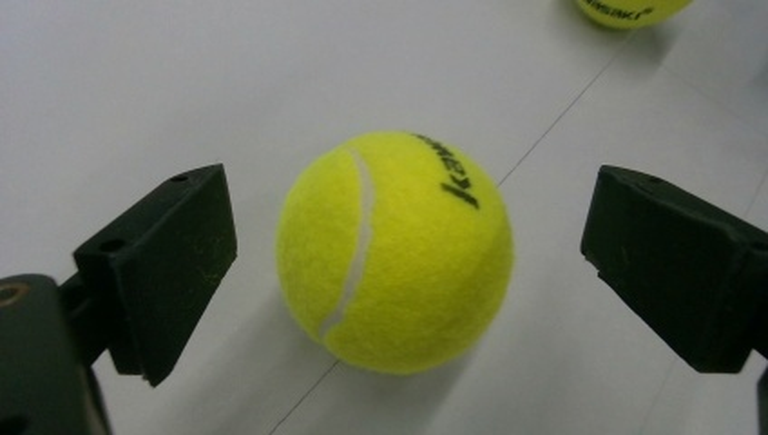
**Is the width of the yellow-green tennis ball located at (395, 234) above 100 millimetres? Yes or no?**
No

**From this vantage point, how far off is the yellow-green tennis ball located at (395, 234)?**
About 82 millimetres

